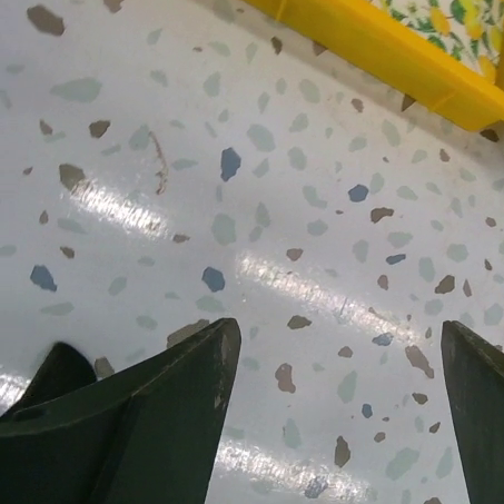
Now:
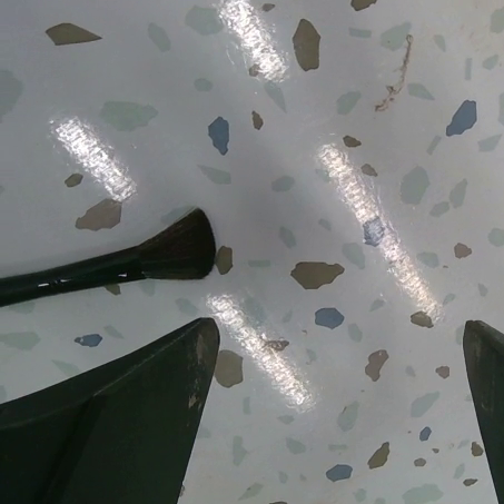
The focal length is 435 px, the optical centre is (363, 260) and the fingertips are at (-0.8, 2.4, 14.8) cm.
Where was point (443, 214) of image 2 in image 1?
[260, 236]
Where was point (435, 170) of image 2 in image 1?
[233, 209]
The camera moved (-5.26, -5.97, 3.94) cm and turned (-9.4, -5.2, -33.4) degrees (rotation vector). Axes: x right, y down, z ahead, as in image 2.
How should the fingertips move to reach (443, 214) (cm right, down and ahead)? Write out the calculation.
Same point in image 1: (260, 236)
Lens distortion: small
With the camera's turn undone = (260, 236) rotated by (9.4, 5.2, 33.4) degrees = (347, 125)
Parallax in x = 347 - 443 = -96 px
Pixels from centre = 347 - 363 = -16 px
Depth = (focal length * move right - pixels from centre * move ahead) / parallax = (435 * (-5.26) - (-16) * 3.94) / (-96) = (-2288.1 - (-63.04)) / (-96) = -2225.06 / (-96) = 23.2 cm
Right of the camera = (x - centre x) * depth / focal length = (443 - 363) * 23.2 / 435 = 4.3 cm
Down from the camera = (y - centre y) * depth / focal length = (214 - 260) * 23.2 / 435 = -2.5 cm
Offset = (right, down, depth) - fingertips = (4.3, -2.5, 23.2) - (-0.8, 2.4, 14.8) = (5.1, -4.9, 8.4) cm
Is that point where the fingertips would close? no
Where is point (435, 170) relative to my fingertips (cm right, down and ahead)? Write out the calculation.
Same point in image 1: (233, 209)
Lens distortion: small
With the camera's turn undone = (233, 209) rotated by (9.4, 5.2, 33.4) degrees = (339, 86)
Parallax in x = 339 - 435 = -96 px
Pixels from centre = 339 - 363 = -24 px
Depth = (focal length * move right - pixels from centre * move ahead) / parallax = (435 * (-5.26) - (-24) * 3.94) / (-96) = (-2288.1 - (-94.56)) / (-96) = -2193.54 / (-96) = 22.8 cm
Right of the camera = (x - centre x) * depth / focal length = (435 - 363) * 22.8 / 435 = 3.8 cm
Down from the camera = (y - centre y) * depth / focal length = (170 - 260) * 22.8 / 435 = -4.7 cm
Offset = (right, down, depth) - fingertips = (3.8, -4.7, 22.8) - (-0.8, 2.4, 14.8) = (4.6, -7.1, 8.0) cm
Is that point where the fingertips would close? no
